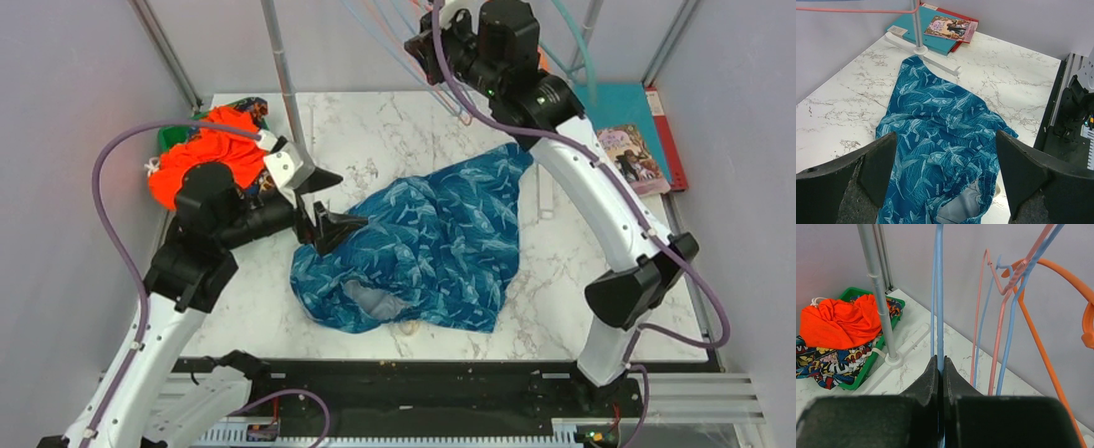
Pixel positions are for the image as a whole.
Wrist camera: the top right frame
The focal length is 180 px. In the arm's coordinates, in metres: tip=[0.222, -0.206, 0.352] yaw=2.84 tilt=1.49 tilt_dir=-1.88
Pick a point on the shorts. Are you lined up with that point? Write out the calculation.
Shorts: at (935, 126)
Where the gripper would land if lowered straight down: (951, 199)
Gap right in the image ≈ -0.039 m
Gap up in the image ≈ 0.188 m
Image right, in the arm's axes = (cos(yaw), sin(yaw)) = (cos(2.84), sin(2.84)) = (-0.955, 0.297)
Image up, in the arm's axes = (-sin(yaw), cos(yaw)) = (-0.297, -0.955)
Move = gap right × image right + gap up × image up = -0.039 × (-0.955, 0.297) + 0.188 × (-0.297, -0.955) = (-0.019, -0.191) m
Goal = tip + move = (0.222, -0.206) + (-0.019, -0.191) = (0.203, -0.397) m
Length of the move = √((-0.019)² + (-0.191)²) = 0.192 m
Lined up (within 0.02 m)? 0.192 ≥ 0.02, so no
